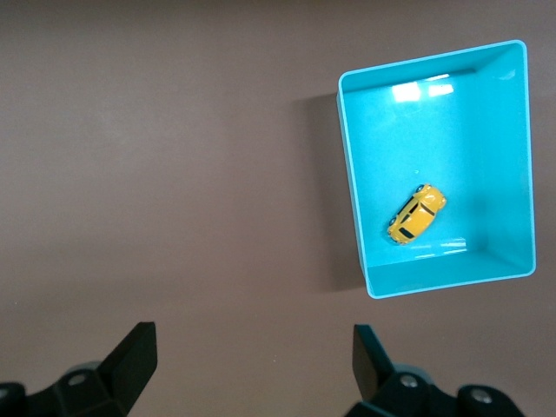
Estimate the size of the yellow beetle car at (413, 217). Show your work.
True span ≈ 10.7 cm
Edge pixels: (395, 240), (437, 189)
Span in the image = √((437 − 395)² + (240 − 189)²) = 66 px
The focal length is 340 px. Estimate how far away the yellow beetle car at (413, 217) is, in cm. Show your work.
Distance = focal length × true span ÷ span in the image = 340 × 10.7 ÷ 66 = 55.1 cm
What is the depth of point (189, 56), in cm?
53.9
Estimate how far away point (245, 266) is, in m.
0.596
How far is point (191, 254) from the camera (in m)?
0.595
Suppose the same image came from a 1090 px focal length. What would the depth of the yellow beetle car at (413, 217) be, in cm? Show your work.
Distance = focal length × true span ÷ span in the image = 1090 × 10.7 ÷ 66 = 176.7 cm
